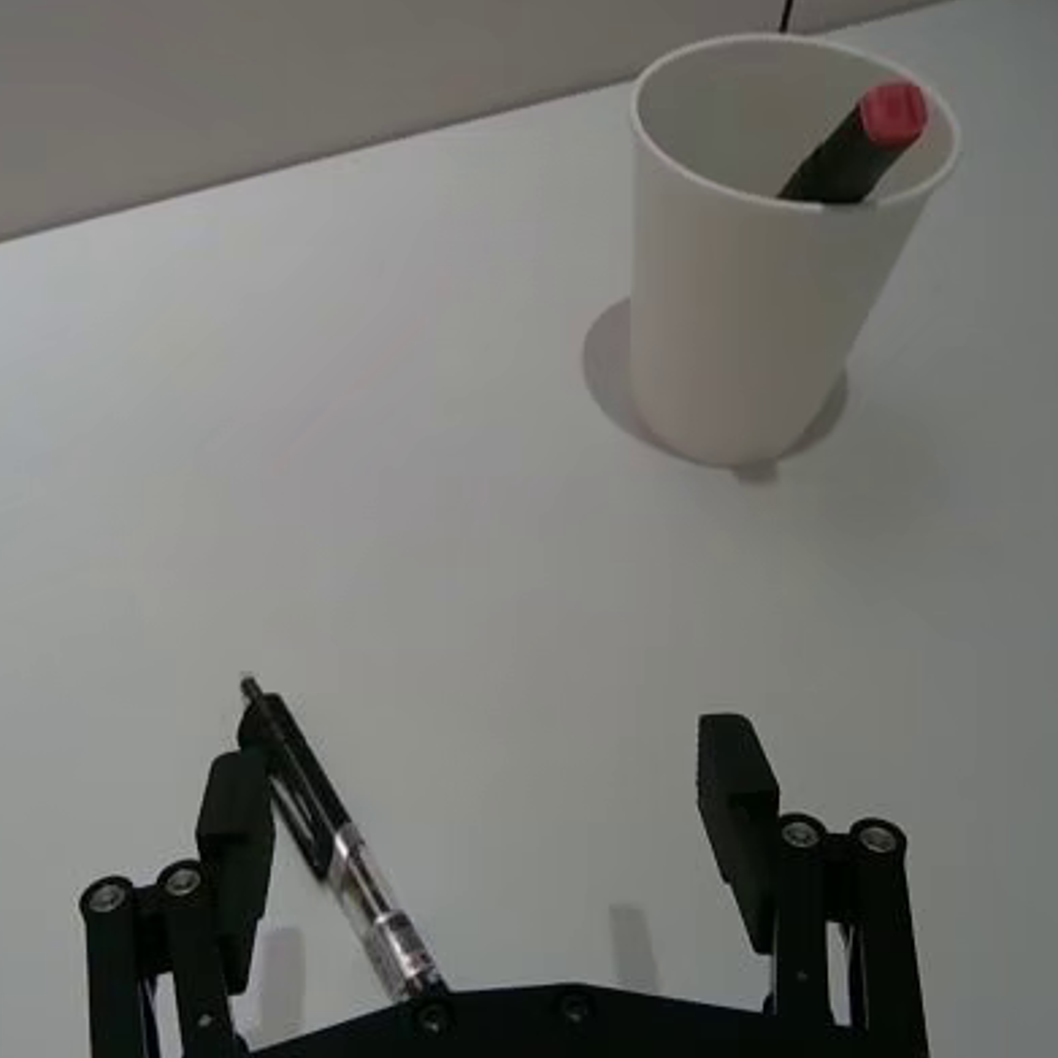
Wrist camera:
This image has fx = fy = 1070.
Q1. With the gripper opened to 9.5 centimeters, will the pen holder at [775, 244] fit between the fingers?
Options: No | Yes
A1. Yes

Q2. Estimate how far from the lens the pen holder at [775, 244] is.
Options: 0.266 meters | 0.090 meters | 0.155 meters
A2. 0.266 meters

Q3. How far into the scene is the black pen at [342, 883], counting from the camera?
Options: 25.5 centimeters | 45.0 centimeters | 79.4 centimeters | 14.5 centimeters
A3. 25.5 centimeters

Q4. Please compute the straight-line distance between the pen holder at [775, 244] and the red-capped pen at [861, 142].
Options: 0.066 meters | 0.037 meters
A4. 0.037 meters

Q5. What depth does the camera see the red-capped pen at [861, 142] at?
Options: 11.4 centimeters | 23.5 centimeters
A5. 23.5 centimeters

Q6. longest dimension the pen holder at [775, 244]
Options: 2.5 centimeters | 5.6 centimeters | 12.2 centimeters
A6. 12.2 centimeters

